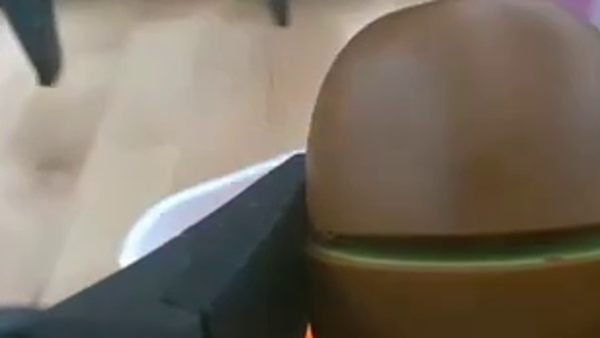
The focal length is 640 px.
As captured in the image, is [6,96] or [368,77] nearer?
[368,77]

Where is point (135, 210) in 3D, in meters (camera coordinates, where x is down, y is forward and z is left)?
(0.018, 0.327, 0.077)

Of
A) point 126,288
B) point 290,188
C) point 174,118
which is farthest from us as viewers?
point 174,118

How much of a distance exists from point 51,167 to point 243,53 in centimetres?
13.0

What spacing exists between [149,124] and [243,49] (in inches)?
3.29

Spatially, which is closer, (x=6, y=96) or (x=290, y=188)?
(x=290, y=188)

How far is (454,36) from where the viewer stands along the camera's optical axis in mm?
78

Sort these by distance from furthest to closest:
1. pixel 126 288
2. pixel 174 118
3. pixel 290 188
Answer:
pixel 174 118
pixel 290 188
pixel 126 288

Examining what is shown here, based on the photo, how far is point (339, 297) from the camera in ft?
0.278

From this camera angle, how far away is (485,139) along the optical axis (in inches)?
2.89

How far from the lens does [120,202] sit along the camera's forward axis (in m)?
0.332

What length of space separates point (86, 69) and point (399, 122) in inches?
14.49

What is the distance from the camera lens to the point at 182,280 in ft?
0.233

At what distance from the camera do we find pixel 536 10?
0.259 ft

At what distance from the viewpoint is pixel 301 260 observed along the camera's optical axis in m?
0.093

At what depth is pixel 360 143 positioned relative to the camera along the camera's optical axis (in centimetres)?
8.2

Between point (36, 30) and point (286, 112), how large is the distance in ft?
0.576

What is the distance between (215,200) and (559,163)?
153mm

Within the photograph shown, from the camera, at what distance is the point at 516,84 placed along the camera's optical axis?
0.074 meters

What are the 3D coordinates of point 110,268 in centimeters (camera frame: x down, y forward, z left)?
(4.2, 30.3, 8.1)

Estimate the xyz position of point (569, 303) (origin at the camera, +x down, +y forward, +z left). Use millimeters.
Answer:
(16, 74, -32)

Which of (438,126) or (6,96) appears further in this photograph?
(6,96)

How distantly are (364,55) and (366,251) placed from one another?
0.086ft
